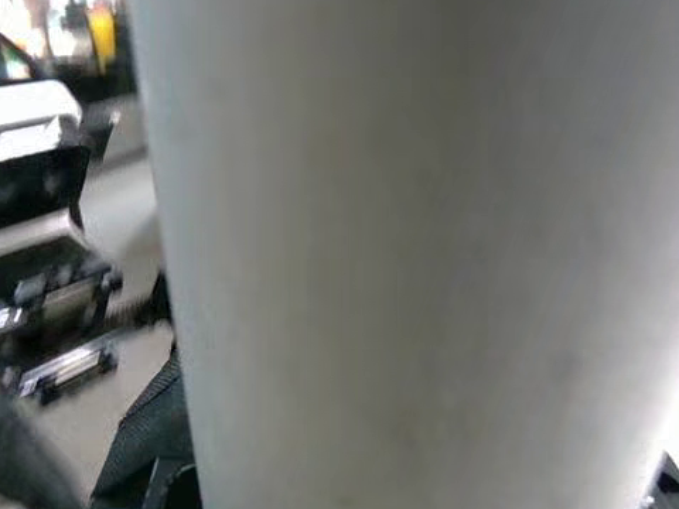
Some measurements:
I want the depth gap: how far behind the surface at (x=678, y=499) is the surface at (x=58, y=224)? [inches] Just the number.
5.1

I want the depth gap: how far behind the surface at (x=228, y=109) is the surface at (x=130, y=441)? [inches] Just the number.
0.9

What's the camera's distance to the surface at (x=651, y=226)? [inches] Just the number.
1.8

